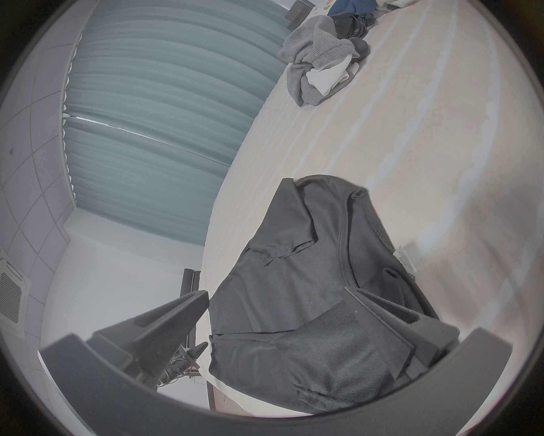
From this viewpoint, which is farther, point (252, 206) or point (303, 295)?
point (252, 206)

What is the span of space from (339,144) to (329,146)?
0.79 inches

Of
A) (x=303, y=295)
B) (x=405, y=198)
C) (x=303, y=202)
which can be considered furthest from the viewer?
(x=303, y=202)

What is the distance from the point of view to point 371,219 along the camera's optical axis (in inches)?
4.95

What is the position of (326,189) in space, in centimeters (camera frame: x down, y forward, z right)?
(-3.7, 18.4, 7.2)

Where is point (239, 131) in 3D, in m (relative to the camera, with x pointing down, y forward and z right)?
(-0.869, 1.335, -0.322)

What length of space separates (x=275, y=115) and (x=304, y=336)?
67.6 centimetres

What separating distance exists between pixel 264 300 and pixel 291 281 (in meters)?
0.077

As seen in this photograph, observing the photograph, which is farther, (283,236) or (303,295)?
(283,236)

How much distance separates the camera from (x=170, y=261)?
1.999 m

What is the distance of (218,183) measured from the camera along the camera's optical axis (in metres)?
1.692

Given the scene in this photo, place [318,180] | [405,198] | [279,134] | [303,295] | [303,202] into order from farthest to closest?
1. [279,134]
2. [303,202]
3. [318,180]
4. [303,295]
5. [405,198]

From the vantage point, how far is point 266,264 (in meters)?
0.260

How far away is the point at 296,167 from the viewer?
27.6cm

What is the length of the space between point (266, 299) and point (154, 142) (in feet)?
5.980

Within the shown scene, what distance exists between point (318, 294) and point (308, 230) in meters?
0.080

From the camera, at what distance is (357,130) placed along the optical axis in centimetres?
16.5

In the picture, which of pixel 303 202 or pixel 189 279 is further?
pixel 189 279

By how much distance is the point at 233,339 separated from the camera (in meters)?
0.281

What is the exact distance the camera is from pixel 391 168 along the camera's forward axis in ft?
0.390

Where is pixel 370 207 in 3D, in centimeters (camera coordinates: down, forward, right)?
(-1.1, 13.1, 10.0)

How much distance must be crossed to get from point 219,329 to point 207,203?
172.6 cm

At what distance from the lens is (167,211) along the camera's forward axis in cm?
179.6
